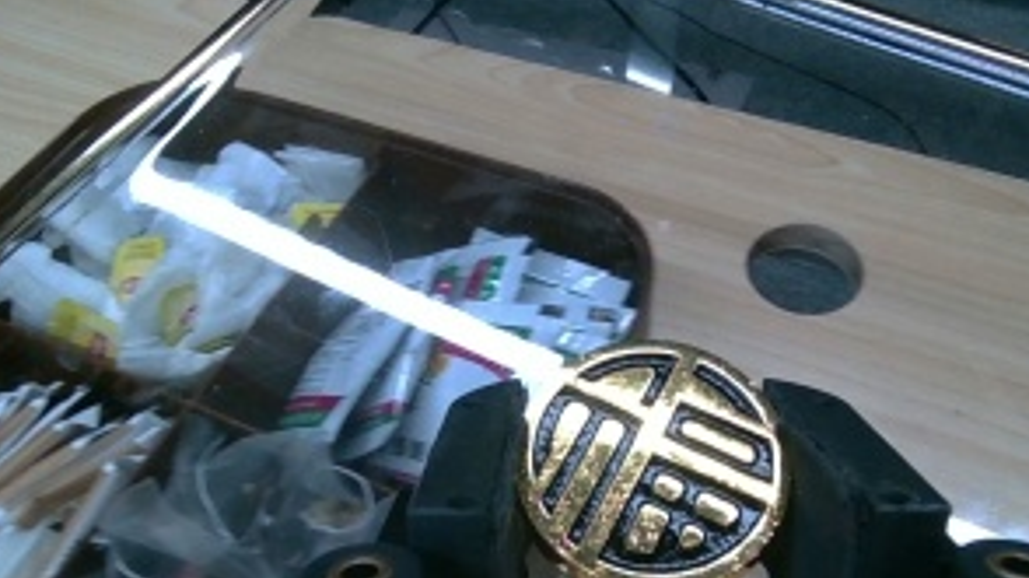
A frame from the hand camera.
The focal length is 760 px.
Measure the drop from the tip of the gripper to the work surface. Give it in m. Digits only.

0.163

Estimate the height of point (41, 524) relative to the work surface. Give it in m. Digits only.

0.053

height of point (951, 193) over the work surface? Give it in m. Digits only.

0.000

